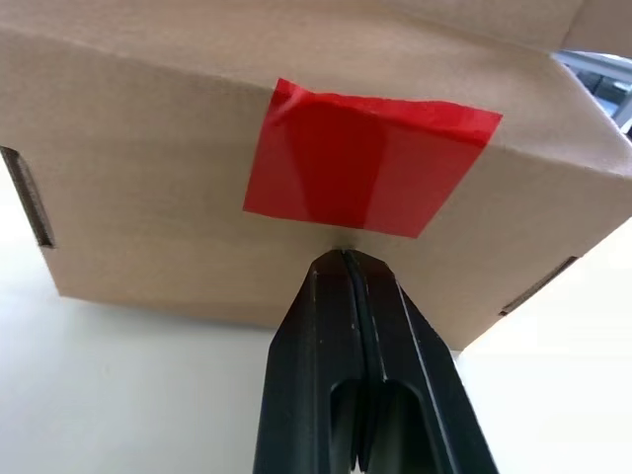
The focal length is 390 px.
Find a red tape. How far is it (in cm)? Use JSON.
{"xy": [370, 163], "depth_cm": 7.3}
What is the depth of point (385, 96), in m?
0.071
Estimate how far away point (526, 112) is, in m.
0.083
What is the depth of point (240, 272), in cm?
9.7
